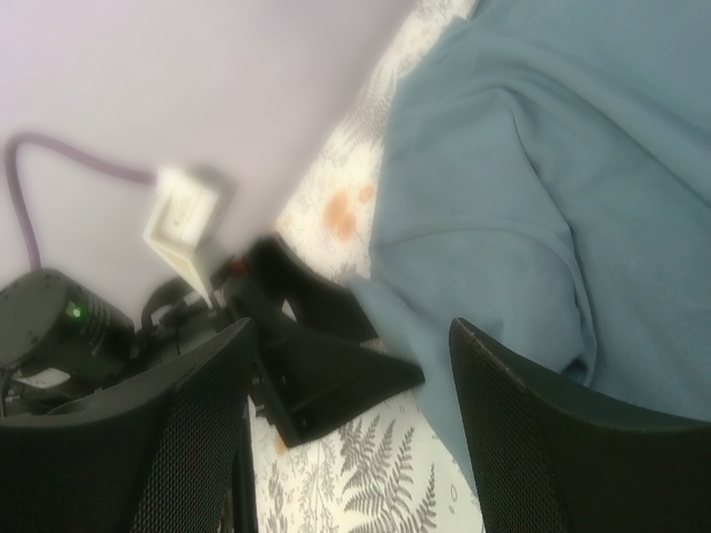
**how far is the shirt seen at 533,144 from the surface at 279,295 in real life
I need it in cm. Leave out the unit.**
20

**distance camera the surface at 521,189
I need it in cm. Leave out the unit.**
28

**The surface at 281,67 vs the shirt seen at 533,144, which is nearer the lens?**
shirt seen at 533,144

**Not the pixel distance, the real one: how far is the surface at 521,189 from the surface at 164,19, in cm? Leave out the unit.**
44

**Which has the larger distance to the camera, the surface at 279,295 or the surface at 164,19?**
surface at 164,19

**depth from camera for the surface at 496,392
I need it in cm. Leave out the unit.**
10

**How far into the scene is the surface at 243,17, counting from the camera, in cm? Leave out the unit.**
50

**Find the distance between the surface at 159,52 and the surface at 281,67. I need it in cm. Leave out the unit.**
14

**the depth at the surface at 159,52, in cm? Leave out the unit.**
50

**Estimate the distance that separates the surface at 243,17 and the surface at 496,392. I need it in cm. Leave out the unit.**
53

